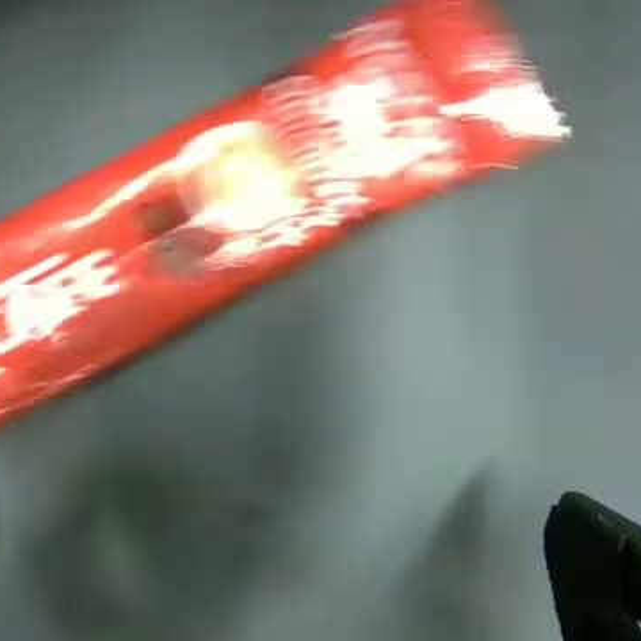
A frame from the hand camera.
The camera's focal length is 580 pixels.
### Determine the vertical component, in the gripper camera image, of the red sachet at (121, 267)'s offset from the gripper's pointing line. Round it.
Up 4 cm

### need to line the fingers up with the red sachet at (121, 267), which way, left or right?
Left

### depth from camera for the red sachet at (121, 267)
Round it.
9 cm

